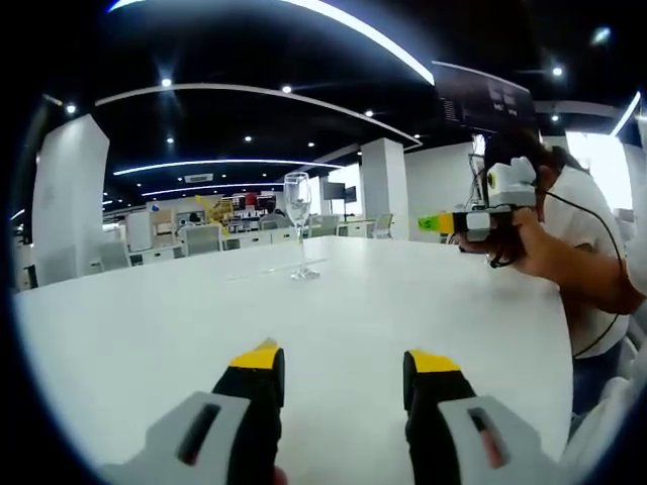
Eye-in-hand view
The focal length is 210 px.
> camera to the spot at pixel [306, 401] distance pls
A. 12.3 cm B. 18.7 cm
A
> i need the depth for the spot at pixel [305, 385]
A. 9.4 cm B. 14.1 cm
B
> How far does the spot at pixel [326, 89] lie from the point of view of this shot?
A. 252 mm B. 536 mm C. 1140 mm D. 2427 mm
D
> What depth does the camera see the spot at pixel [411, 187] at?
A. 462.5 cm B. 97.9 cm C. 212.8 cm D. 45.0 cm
A
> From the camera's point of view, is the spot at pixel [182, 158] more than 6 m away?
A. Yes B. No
B
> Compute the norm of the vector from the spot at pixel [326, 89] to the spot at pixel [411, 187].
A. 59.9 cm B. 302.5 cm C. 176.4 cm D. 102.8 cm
B
